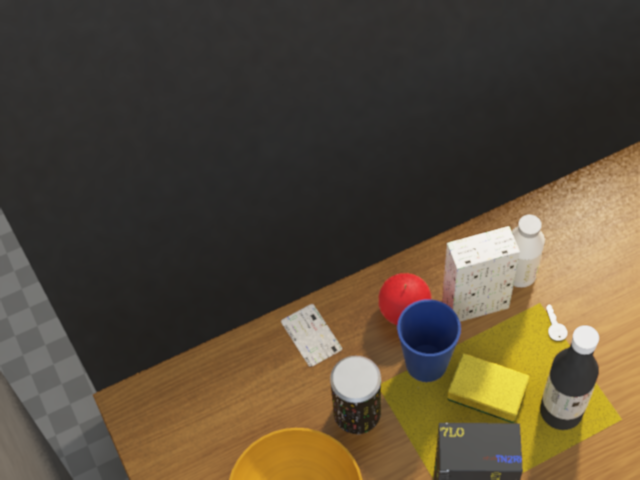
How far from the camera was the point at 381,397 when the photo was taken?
1.681m

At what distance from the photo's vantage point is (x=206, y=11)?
160.6 centimetres

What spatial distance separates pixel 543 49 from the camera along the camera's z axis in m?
2.078

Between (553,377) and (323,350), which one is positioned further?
(323,350)

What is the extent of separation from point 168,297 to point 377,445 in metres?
0.644

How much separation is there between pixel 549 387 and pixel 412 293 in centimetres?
23.5

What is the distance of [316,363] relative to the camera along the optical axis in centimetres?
171.1

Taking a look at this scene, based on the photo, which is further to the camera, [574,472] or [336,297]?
[336,297]

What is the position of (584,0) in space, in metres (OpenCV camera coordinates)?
(0.443, -0.401, 2.015)

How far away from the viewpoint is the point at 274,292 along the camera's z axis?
2329mm

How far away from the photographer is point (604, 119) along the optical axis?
7.857 ft

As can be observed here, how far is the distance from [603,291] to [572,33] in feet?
1.788

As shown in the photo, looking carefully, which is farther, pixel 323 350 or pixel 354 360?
pixel 323 350

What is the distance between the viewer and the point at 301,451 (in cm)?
162.5

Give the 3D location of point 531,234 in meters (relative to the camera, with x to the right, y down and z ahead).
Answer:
(0.289, -0.008, 1.646)

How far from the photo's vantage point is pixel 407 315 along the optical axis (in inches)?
64.18

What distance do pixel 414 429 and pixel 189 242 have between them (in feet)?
1.914
